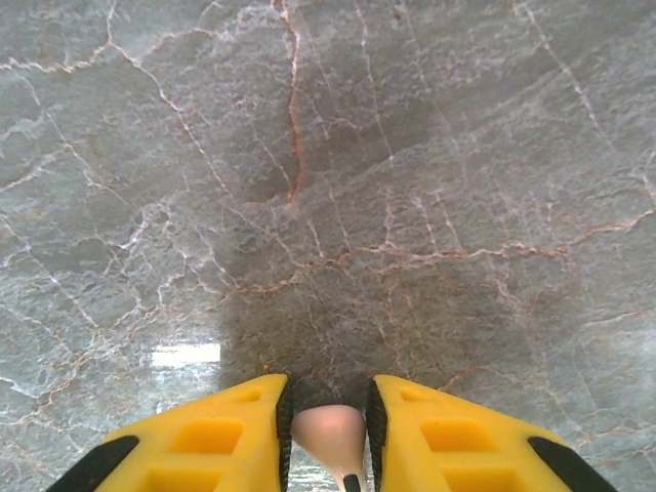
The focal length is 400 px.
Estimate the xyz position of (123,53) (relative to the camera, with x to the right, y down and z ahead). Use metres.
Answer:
(-0.038, -0.035, 0.073)

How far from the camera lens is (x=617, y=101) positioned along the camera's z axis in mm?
72

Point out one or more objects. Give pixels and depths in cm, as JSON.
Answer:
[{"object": "bench", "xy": [306, 154], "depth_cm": 7.7}, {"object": "salmon-pink earbud", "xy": [328, 431], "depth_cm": 8.7}]

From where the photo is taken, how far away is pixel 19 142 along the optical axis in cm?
7.9

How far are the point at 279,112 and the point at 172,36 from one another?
23 mm

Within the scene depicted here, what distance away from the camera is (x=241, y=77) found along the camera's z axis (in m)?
0.07

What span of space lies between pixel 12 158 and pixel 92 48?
0.03 meters

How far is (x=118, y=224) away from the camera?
0.08m

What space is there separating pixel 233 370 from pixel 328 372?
2.2 centimetres

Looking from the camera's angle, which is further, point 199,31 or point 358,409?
point 358,409

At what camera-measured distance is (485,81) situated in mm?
72

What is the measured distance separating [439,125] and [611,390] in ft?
0.23

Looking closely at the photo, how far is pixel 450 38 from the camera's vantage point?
0.07m

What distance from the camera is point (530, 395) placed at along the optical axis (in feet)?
0.30

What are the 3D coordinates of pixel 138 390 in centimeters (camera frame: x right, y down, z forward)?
(-4.6, 3.5, 9.5)

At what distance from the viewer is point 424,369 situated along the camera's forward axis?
0.294ft
